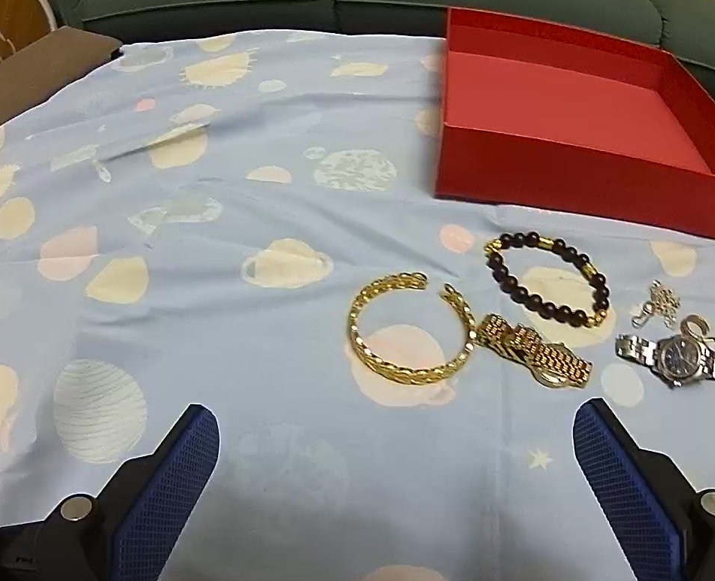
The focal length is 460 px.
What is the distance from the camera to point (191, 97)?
363mm

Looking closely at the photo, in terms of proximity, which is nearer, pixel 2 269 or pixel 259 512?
pixel 259 512

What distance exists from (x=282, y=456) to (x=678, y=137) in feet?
1.324

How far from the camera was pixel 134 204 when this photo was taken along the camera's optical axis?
27.3cm

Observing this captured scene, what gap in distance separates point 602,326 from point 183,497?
0.661 feet

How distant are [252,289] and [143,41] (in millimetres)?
1089

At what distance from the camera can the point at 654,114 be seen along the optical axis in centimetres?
35.2

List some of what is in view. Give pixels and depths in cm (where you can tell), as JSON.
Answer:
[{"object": "dark bead bracelet", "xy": [546, 278]}, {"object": "gold bangle", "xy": [407, 331]}, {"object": "empty red box", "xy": [577, 109], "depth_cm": 34.7}, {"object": "brown notebook", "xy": [31, 75], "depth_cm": 40.4}, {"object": "silver watch", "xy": [682, 361], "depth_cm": 18.2}, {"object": "gold watch", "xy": [535, 353], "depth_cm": 19.6}]

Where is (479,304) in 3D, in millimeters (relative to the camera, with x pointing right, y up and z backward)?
(59, -7, -220)

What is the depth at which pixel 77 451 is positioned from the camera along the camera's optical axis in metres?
0.165

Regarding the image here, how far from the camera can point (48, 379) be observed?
16.6 centimetres

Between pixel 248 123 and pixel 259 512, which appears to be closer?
pixel 259 512

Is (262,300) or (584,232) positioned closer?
(262,300)

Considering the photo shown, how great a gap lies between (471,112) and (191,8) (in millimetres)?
875

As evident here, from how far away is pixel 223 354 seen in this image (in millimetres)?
204

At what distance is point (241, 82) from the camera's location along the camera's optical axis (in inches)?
14.80

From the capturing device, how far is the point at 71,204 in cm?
27.6

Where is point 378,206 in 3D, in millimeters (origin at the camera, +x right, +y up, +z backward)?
(12, 48, -264)
